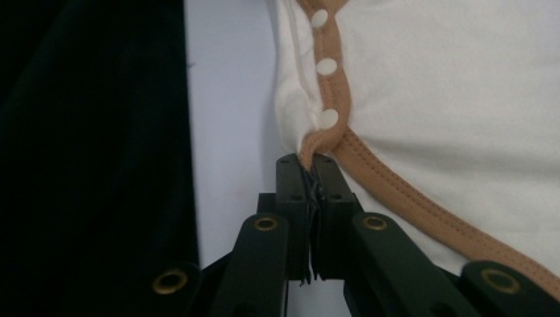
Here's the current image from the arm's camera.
Need depth of the point at (369, 32) from the camera. Measure in m. Answer in JSON.
Answer:
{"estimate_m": 0.145}
Need depth of the point at (110, 48) from the camera. Measure in m. Answer in JSON.
Answer:
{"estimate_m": 0.159}
Need depth of the point at (338, 297) from the camera. Measure in m. Answer in JSON.
Answer:
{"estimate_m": 0.093}
